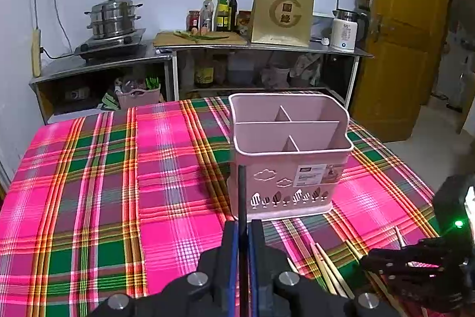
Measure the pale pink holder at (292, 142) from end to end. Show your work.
Physical span ~ 16.7 cm
Endpoints: (289, 217), (291, 94)
Span in the image = sqrt((291 - 289)**2 + (217 - 94)**2) = 123 px
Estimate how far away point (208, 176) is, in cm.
40.3
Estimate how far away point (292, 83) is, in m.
1.600
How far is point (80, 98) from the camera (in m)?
1.127
